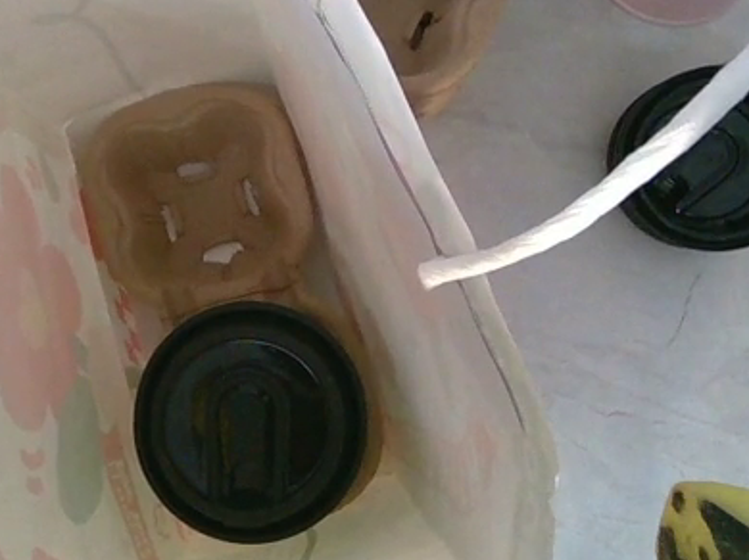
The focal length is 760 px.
To bring the loose black lid into the middle of the view after focusing on the brown pulp carrier, should I tell the operator to pan left or right?
Right.
Were the photo printed and hung upside down on a wall, which of the takeout coffee or the brown pulp carrier would be seen nearer the ceiling?
The takeout coffee.
If someone denied that the takeout coffee is farther from the camera than the brown pulp carrier, would they be right or wrong?
Right.
Suppose you tipped the photo onto its side so its top edge faced right. Which of the brown pulp carrier or the takeout coffee would sit nearer the right edge?
The brown pulp carrier.
An arrow in the image starts at the takeout coffee and ends at the loose black lid. Ignoring vertical movement, which way does it point, right or left?
Right.
Would at least one of these be false in the camera view: 'the brown pulp carrier is left of the gripper', 'the gripper is right of the brown pulp carrier'?
No.
